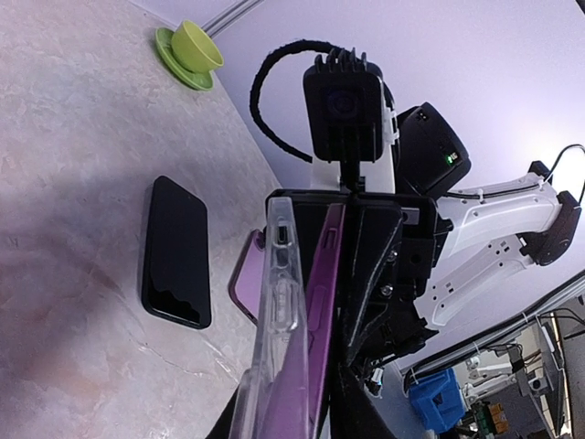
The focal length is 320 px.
From the camera, how far is the surface at (454, 123)?
0.618 m
From the camera, how far is the surface at (444, 412)?
0.716 m
From the camera, how far is the surface at (462, 355)?
0.687 m
